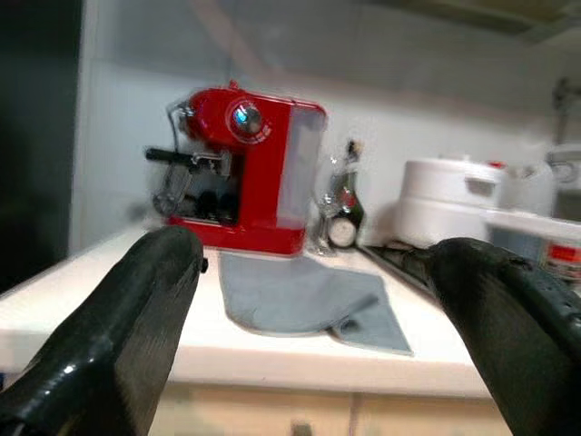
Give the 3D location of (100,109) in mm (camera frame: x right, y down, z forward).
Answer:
(-420, -230, 798)

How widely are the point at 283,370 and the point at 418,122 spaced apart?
753mm

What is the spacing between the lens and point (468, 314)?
84 mm

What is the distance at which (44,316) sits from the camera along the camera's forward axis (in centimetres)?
30.3

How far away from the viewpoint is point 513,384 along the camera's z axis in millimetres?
72

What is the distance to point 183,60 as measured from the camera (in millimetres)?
828

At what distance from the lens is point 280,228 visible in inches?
25.85

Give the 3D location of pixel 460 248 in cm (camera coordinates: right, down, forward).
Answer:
(4.1, 0.8, 8.9)

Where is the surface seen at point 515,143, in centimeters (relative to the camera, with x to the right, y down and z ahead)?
(57.2, -18.3, 93.8)

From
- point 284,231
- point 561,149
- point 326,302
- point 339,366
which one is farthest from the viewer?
point 561,149

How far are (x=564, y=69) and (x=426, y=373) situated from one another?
0.98 m

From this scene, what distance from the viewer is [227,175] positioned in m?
0.71

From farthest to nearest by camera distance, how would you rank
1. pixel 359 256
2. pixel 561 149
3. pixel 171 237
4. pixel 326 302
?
pixel 561 149, pixel 359 256, pixel 326 302, pixel 171 237

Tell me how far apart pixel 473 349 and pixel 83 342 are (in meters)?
0.08

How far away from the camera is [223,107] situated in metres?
0.61

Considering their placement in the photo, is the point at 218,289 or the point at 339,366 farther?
the point at 218,289

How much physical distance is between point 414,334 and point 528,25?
2.731 ft

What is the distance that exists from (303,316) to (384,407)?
11.0 centimetres

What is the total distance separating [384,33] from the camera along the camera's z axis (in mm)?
865

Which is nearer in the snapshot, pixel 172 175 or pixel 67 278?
pixel 67 278

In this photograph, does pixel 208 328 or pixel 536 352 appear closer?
pixel 536 352

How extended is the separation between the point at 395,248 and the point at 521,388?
756 mm

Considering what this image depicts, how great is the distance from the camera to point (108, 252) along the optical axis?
515 millimetres
